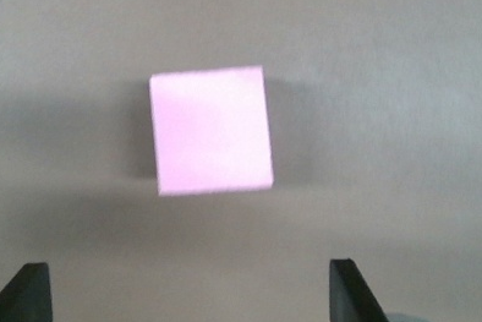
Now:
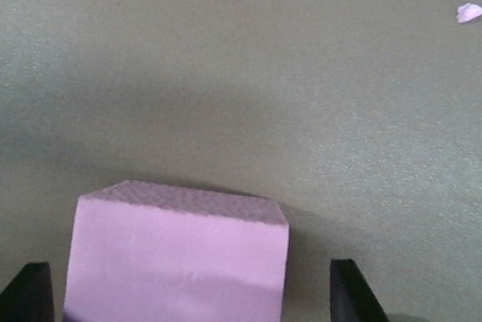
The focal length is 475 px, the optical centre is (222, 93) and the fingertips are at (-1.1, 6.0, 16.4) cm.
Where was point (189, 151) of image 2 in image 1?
[208, 45]
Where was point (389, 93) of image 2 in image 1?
out of view
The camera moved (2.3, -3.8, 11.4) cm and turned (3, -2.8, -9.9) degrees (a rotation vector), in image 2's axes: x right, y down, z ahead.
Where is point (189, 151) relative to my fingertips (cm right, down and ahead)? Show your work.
Same point in image 1: (208, 45)
Lens distortion: small
With the camera's turn undone = (208, 45) rotated by (-3, 2.8, 9.9) degrees = (237, 70)
Parallax in y = 70 - 151 = -81 px
Pixels from centre = 70 - 93 = -23 px
Depth = (focal length * move down - pixels from centre * move ahead) / parallax = (475 * (-3.8) - (-23) * 11.4) / (-81) = (-1805 - (-262.2)) / (-81) = -1542.8 / (-81) = 19.0 cm
Right of the camera = (x - centre x) * depth / focal length = (189 - 222) * 19.0 / 475 = -1.3 cm
Down from the camera = (y - centre y) * depth / focal length = (151 - 93) * 19.0 / 475 = 2.3 cm
Offset = (right, down, depth) - fingertips = (-1.3, 2.3, 19.0) - (-1.1, 6.0, 16.4) = (-0.2, -3.7, 2.6) cm
Would closing now pinch that exact spot? no
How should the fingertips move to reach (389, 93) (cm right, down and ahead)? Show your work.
Same point in image 1: out of view, so can't triangulate
Depth by eye: about 18.7 cm
Right of the camera = (x - centre x) * depth / focal length = (389 - 222) * 18.7 / 475 = 6.6 cm
Down from the camera = (y - centre y) * depth / focal length = (93 - 93) * 18.7 / 475 = 0.0 cm
Offset = (right, down, depth) - fingertips = (6.6, 0.0, 18.7) - (-1.1, 6.0, 16.4) = (7.7, -6.0, 2.3) cm
Would closing now pinch that exact spot? no
